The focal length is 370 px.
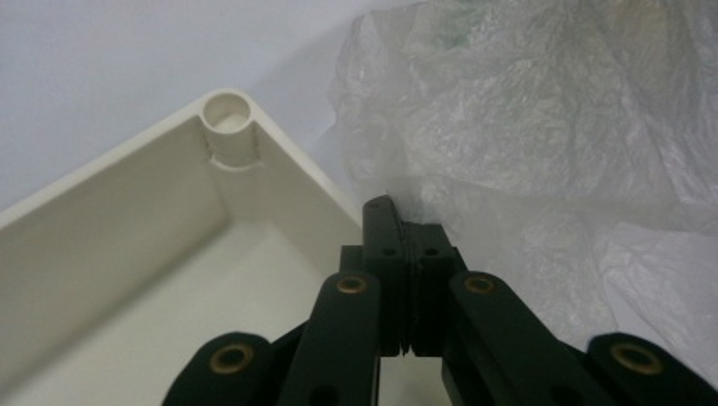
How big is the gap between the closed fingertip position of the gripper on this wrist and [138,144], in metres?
0.085

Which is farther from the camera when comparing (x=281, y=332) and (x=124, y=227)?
(x=281, y=332)

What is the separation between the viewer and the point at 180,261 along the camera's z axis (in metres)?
0.179

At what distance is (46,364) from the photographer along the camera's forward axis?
0.508ft

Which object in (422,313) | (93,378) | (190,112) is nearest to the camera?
(422,313)

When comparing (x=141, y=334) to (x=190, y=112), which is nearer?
(x=190, y=112)

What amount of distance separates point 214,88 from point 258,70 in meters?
0.030

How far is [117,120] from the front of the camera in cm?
20.5

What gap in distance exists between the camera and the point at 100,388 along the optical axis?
15.6cm

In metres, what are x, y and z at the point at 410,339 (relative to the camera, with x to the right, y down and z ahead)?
(0.012, 0.031, 0.083)

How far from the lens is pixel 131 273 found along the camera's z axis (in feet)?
0.526

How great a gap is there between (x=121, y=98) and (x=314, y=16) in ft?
0.451

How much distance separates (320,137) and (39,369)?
17.1 centimetres

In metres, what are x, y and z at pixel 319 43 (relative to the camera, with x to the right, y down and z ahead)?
(-0.026, -0.109, 0.251)

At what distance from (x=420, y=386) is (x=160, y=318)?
127mm

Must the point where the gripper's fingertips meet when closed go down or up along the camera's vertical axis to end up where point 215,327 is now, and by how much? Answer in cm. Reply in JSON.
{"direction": "down", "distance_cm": 5.3}

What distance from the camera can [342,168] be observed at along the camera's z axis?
0.219 metres

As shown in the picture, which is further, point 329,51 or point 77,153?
point 329,51

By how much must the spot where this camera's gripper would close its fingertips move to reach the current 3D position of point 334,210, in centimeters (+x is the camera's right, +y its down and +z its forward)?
(-1.9, -0.4, 1.5)

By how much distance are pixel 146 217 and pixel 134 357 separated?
0.227 feet

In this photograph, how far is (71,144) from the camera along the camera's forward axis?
0.196 m

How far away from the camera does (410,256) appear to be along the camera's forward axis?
0.274 ft

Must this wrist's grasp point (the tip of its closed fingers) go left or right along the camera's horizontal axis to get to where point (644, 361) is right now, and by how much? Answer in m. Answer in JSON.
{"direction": "right", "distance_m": 0.032}

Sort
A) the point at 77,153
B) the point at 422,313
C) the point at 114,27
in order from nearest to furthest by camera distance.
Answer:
the point at 422,313, the point at 77,153, the point at 114,27

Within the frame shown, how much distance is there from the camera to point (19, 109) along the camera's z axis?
0.648 ft

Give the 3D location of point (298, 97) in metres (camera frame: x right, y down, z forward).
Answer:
(-0.037, -0.067, 0.232)

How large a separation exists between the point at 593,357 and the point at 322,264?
0.436 ft
